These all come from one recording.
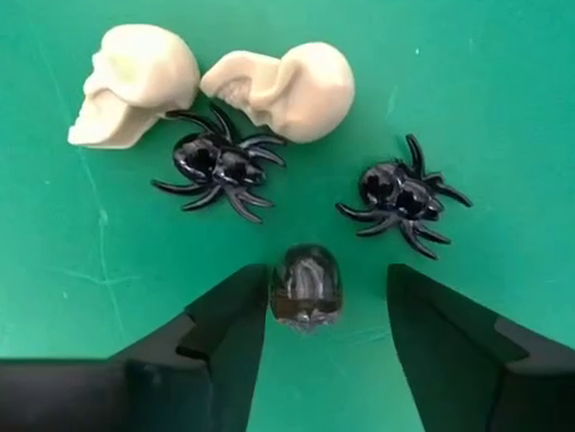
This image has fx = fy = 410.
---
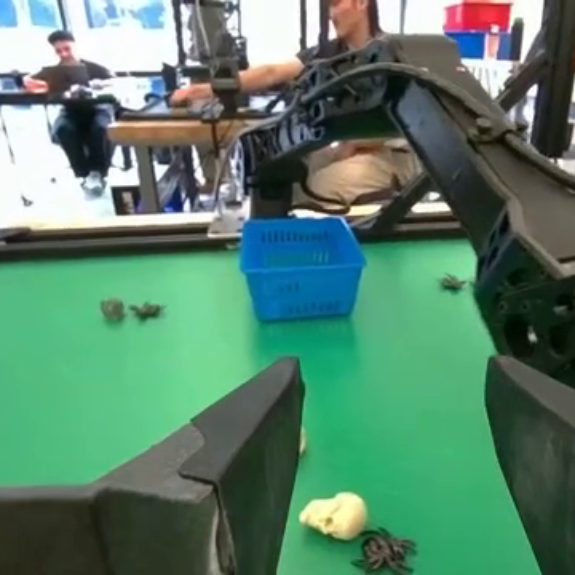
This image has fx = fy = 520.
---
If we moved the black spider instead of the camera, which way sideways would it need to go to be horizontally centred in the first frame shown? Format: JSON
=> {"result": "left"}
